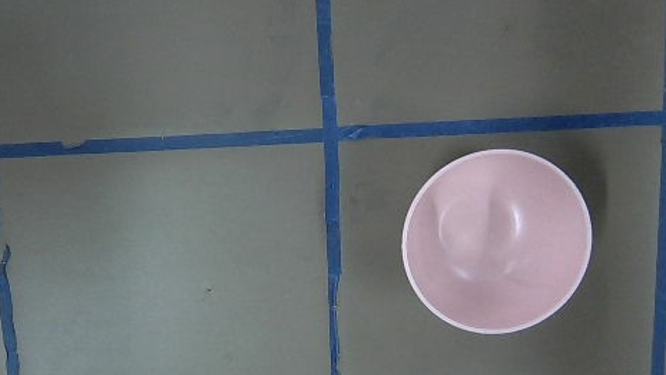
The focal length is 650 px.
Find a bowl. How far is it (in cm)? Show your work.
Position in the image: (496, 243)
Edge pixels: (401, 241), (590, 241)
Size in the image = 590 - 401 = 189 px
Real size ~ 12.1 cm
Distance from the camera = focal length * real size / size in the image = 650 * 12.1 / 189 = 41.6 cm
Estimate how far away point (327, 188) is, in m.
0.461
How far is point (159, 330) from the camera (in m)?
0.479
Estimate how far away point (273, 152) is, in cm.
45.7
